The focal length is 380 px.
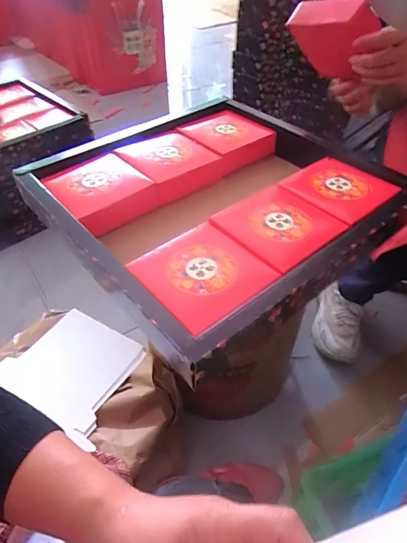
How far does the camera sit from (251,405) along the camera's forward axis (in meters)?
0.72

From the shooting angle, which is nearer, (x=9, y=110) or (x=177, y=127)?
(x=177, y=127)

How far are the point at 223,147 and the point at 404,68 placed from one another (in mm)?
306

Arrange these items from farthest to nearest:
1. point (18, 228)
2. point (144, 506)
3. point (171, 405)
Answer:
point (18, 228)
point (171, 405)
point (144, 506)

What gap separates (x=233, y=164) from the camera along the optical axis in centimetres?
65.8

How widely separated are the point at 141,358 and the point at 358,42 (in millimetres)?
624

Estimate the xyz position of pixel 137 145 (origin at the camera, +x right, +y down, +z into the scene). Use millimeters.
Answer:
(-112, -215, 646)

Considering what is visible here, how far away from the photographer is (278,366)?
0.66 metres

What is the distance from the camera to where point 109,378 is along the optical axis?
72.5cm

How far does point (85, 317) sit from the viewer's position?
2.532 ft

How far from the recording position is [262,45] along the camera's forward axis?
1.19 metres

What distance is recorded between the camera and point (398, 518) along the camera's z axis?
296 millimetres

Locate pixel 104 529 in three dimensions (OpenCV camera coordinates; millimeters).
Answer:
(-59, 155, 228)

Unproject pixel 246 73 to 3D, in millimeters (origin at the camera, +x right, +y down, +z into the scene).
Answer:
(153, -697, 1333)

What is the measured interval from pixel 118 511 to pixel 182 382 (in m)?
0.46

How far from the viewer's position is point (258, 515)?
21.3cm

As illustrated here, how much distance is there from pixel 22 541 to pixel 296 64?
127.6 cm

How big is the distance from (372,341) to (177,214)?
61.6cm

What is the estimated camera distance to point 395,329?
954mm

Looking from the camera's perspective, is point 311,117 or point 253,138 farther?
point 311,117

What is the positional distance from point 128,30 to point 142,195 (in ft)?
6.24

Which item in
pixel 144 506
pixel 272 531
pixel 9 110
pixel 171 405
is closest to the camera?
pixel 272 531

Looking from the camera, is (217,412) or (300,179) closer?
(300,179)
